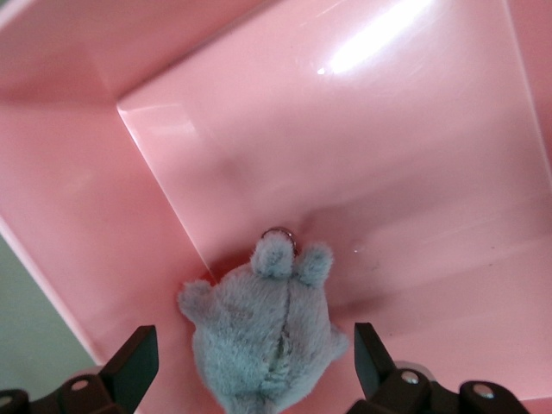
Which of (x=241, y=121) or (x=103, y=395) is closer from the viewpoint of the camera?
(x=103, y=395)

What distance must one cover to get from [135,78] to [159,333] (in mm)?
152

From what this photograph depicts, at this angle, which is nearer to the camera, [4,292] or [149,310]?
[149,310]

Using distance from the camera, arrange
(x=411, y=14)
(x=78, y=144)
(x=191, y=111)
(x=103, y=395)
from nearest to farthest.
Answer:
(x=103, y=395) < (x=411, y=14) < (x=78, y=144) < (x=191, y=111)

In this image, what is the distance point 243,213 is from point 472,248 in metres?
0.14

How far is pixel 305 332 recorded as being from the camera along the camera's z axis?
0.18 metres

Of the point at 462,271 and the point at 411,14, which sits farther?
the point at 462,271

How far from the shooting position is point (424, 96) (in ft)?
0.58

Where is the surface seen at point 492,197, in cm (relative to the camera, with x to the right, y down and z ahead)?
(12.1, -0.6, 18.8)

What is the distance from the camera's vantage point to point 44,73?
0.15 m

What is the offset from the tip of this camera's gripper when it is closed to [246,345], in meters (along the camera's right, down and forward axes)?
(-0.006, 0.014, 0.014)

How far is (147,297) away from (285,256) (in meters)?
0.09

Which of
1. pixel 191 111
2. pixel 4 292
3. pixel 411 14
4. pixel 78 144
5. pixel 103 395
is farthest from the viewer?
pixel 4 292

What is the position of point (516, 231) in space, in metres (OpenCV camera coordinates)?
(0.138, 0.014, 0.192)

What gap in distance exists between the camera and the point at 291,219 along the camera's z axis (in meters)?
0.22

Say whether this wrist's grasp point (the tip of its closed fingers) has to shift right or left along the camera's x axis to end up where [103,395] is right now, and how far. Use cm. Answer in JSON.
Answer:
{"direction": "left", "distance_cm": 4.1}

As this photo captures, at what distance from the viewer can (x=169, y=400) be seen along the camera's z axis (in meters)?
0.19

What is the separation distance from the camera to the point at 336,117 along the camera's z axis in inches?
7.50

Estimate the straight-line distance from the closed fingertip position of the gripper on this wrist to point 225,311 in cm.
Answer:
2.8

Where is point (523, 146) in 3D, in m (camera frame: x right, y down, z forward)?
(0.129, -0.033, 0.174)

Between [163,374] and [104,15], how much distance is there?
18.4 cm

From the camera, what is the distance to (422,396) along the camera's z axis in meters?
0.10

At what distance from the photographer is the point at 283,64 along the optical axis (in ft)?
0.61

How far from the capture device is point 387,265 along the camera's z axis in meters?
0.22

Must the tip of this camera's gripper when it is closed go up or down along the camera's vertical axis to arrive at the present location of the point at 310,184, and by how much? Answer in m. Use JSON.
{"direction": "up", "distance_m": 0.075}

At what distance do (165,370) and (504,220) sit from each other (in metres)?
0.22

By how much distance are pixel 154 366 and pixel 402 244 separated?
155 millimetres
